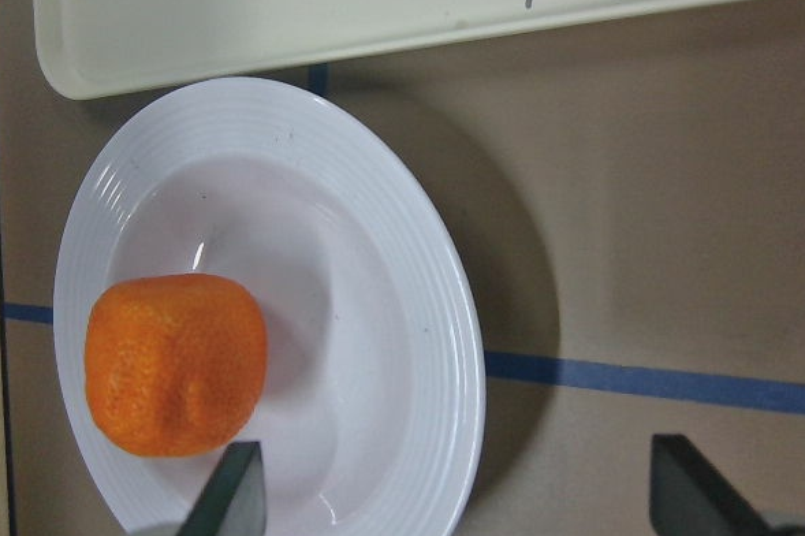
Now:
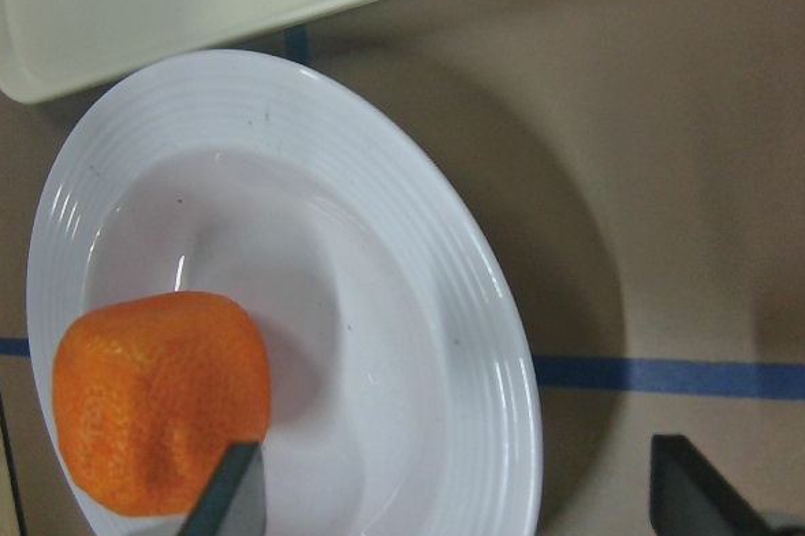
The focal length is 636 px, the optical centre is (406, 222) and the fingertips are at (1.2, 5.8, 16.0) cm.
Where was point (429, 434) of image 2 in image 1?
[395, 407]
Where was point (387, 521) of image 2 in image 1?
[352, 482]
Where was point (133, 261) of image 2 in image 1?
[157, 244]
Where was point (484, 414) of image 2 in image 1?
[442, 389]
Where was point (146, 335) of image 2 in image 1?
[175, 303]
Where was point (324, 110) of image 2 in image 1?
[338, 136]
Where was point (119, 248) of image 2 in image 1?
[146, 232]
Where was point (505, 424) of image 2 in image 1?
[457, 398]
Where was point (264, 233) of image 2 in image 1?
[273, 231]
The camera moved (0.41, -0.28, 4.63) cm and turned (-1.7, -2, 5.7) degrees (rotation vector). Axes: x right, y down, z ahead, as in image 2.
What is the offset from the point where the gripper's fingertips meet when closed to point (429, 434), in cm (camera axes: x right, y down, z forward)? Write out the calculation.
Match in image 1: (395, 407)
Lens distortion: small
Without the rotation = (395, 407) rotated by (1.7, 2, -5.7) degrees = (435, 386)
Disparity in y = 386 - 434 = -48 px
Pixels from centre = 386 - 222 = 164 px
Depth = (focal length * move down - pixels from centre * move ahead) / disparity = (636 * (-0.28) - 164 * 4.63) / (-48) = (-178.08 - 759.32) / (-48) = -937.4 / (-48) = 19.5 cm
Right of the camera = (x - centre x) * depth / focal length = (429 - 406) * 19.5 / 636 = 0.7 cm
Down from the camera = (y - centre y) * depth / focal length = (434 - 222) * 19.5 / 636 = 6.5 cm
Offset = (right, down, depth) - fingertips = (0.7, 6.5, 19.5) - (1.2, 5.8, 16.0) = (-0.5, 0.7, 3.5) cm
Between the fingers? no
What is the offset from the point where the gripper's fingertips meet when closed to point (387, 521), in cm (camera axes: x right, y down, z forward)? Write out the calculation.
Match in image 1: (352, 482)
Lens distortion: small
Without the rotation = (352, 482) rotated by (1.7, 2, -5.7) degrees = (400, 463)
Disparity in y = 463 - 521 = -58 px
Pixels from centre = 463 - 222 = 241 px
Depth = (focal length * move down - pixels from centre * move ahead) / disparity = (636 * (-0.28) - 241 * 4.63) / (-58) = (-178.08 - 1115.83) / (-58) = -1293.91 / (-58) = 22.3 cm
Right of the camera = (x - centre x) * depth / focal length = (387 - 406) * 22.3 / 636 = -0.7 cm
Down from the camera = (y - centre y) * depth / focal length = (521 - 222) * 22.3 / 636 = 10.5 cm
Offset = (right, down, depth) - fingertips = (-0.7, 10.5, 22.3) - (1.2, 5.8, 16.0) = (-1.9, 4.7, 6.3) cm
Between the fingers? no
